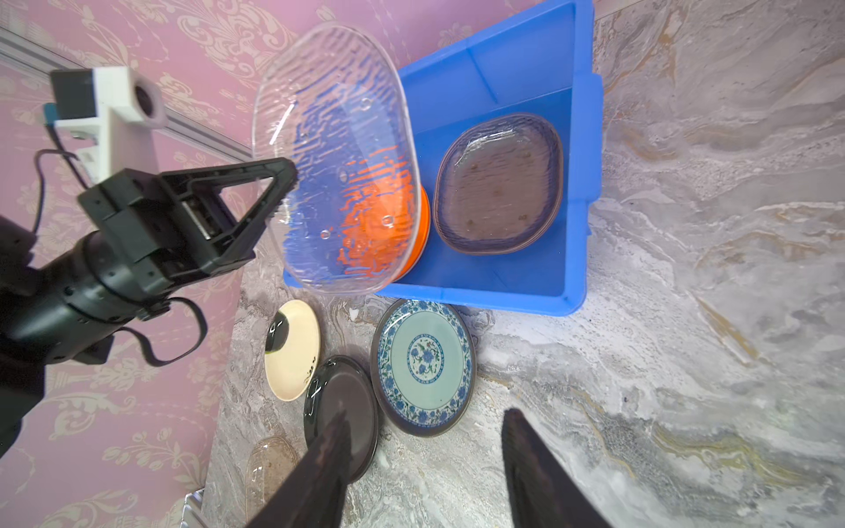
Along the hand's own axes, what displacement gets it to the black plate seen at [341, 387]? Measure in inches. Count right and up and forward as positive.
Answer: -4.6, -9.9, 9.3
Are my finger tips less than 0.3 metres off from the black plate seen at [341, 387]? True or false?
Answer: False.
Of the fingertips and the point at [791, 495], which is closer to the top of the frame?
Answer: The fingertips.
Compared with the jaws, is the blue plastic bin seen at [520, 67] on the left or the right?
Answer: right
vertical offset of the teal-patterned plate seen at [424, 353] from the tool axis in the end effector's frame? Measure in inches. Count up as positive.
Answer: -6.8
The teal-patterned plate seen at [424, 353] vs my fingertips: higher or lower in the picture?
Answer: Higher.
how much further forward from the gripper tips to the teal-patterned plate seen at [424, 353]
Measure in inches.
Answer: 8.5
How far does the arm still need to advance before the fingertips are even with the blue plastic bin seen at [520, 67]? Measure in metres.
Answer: 0.292
